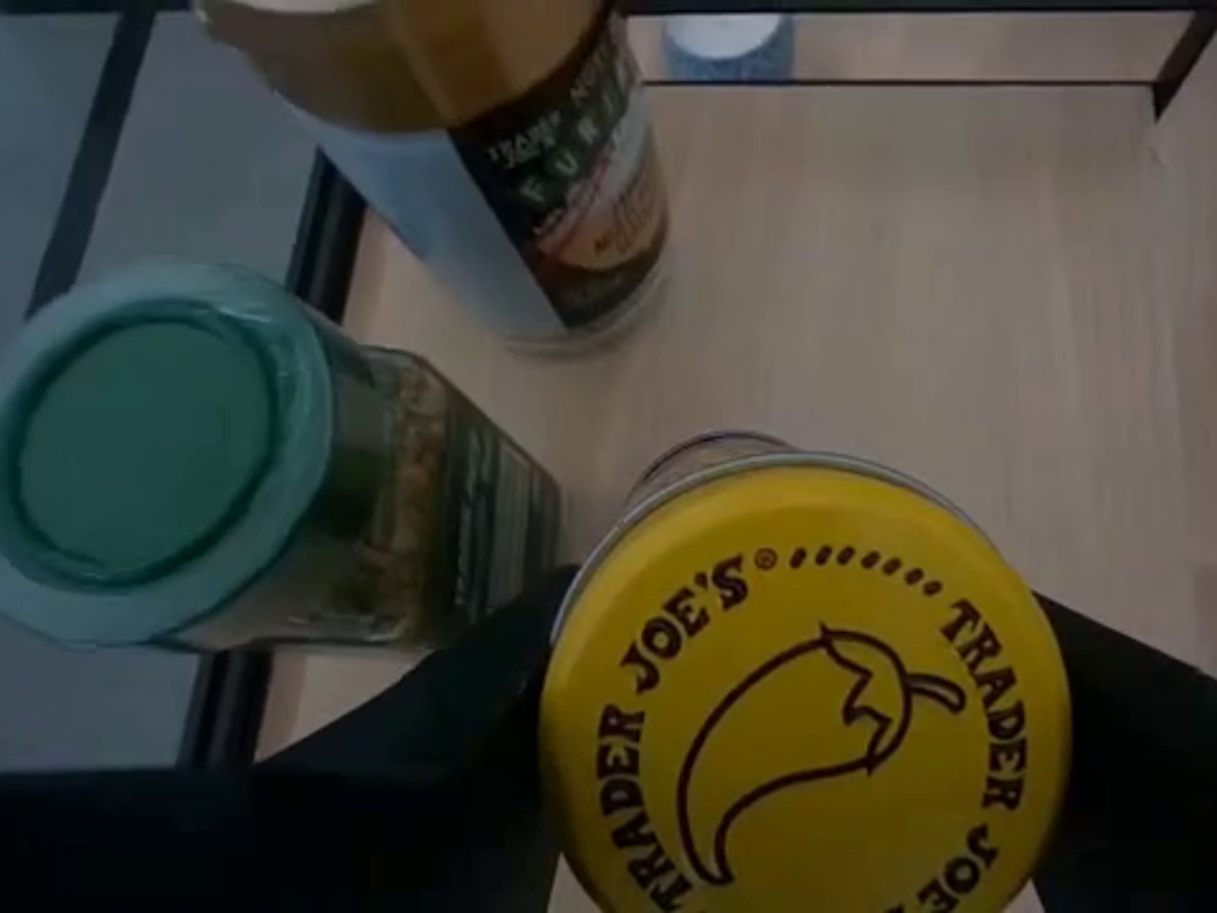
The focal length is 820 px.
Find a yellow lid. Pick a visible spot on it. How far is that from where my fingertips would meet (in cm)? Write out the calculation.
Where the fingertips would meet: pixel (786, 608), depth ≈ 11.0 cm
Yellow lid: pixel (810, 706), depth ≈ 6.8 cm
Ahead = object depth − fingertip depth = 6.8 − 11.0 = -4.2 cm
Right of the fingertips ≈ -0.2 cm
Down from the fingertips ≈ 0.1 cm
Straight-line distance = √(ahead² + right² + down²) = √((-4.2)² + (-0.2)² + 0.1²) = 4.2 cm
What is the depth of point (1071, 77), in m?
0.37
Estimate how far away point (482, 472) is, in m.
0.13
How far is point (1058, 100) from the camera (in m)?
0.20
